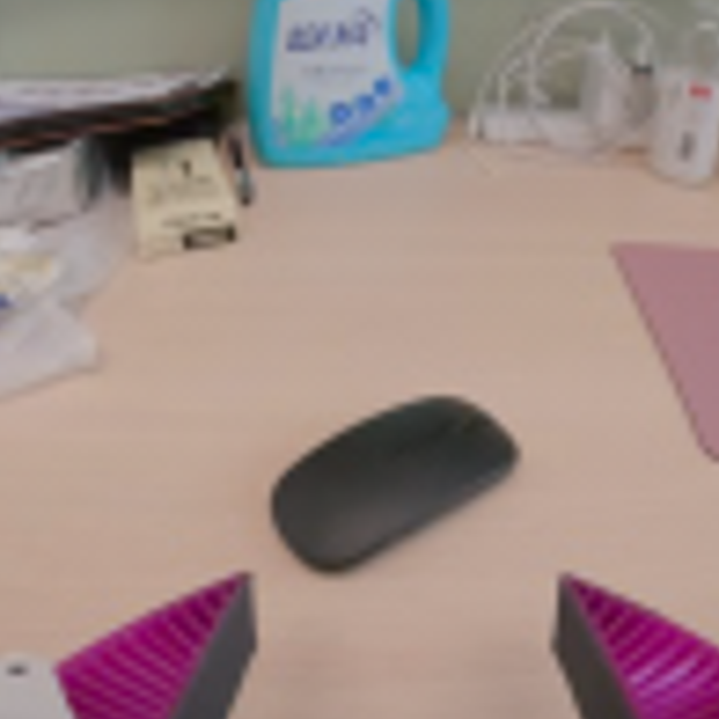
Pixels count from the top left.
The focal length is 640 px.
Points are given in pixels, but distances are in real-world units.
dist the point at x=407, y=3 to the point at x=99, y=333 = 42 cm.
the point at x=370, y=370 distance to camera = 34 cm.
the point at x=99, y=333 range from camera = 37 cm.
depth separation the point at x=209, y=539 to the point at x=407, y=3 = 28 cm.
